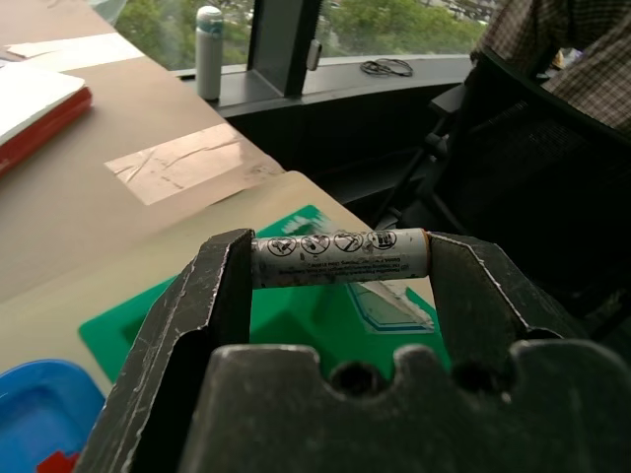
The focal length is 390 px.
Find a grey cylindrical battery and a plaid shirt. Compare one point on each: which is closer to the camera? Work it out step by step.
Grey cylindrical battery: pixel (341, 258), depth ≈ 10.3 cm
Plaid shirt: pixel (595, 81), depth ≈ 65.0 cm
Compare the depths: 10.3 < 65.0
Answer: grey cylindrical battery
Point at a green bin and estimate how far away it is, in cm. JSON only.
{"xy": [113, 331], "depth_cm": 14.2}
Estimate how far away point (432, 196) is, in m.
0.90
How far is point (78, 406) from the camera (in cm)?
13.6
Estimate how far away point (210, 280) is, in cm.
7.2
